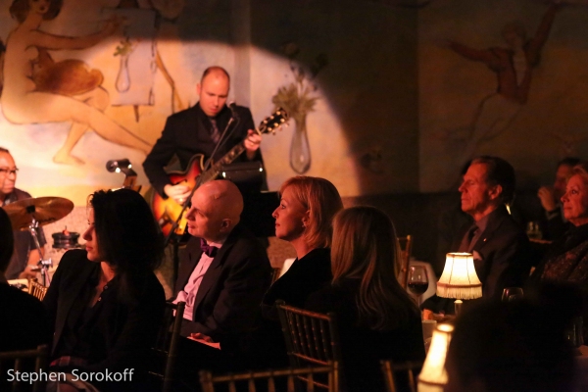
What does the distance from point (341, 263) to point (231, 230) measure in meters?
2.45

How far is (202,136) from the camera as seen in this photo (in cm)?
1208

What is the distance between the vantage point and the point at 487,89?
14129 mm

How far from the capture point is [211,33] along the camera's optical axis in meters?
12.6

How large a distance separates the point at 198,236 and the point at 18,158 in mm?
4629

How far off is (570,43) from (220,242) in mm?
7476

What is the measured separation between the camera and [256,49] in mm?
12721

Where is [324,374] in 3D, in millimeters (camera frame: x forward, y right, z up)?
(4940, 110, -635)

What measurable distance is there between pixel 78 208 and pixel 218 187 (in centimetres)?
479

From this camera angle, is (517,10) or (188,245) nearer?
(188,245)

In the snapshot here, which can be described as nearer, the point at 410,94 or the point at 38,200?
the point at 38,200

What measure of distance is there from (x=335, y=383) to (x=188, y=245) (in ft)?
13.8

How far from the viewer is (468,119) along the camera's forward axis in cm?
1422

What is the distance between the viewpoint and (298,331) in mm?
4976

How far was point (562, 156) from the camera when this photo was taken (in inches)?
548

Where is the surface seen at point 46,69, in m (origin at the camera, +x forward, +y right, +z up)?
(11.69, -2.08, 1.07)

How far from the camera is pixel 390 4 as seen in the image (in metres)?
13.9

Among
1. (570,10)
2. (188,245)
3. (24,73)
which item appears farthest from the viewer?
(570,10)

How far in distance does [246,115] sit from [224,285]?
557 centimetres

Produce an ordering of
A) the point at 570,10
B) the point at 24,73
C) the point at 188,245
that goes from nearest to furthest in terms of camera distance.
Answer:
the point at 188,245, the point at 24,73, the point at 570,10

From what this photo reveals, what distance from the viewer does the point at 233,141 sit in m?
12.1

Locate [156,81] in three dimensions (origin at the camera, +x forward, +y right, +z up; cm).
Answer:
(1231, -122, 101)
